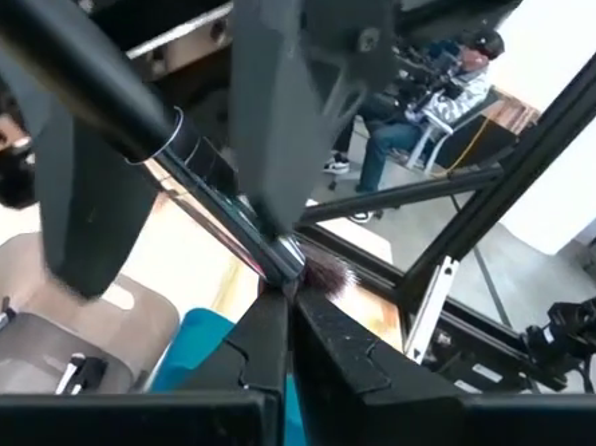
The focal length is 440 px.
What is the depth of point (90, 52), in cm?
6.1
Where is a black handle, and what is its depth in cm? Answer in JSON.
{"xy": [30, 18], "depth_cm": 5.5}
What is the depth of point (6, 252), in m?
0.318
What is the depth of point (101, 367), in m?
0.347
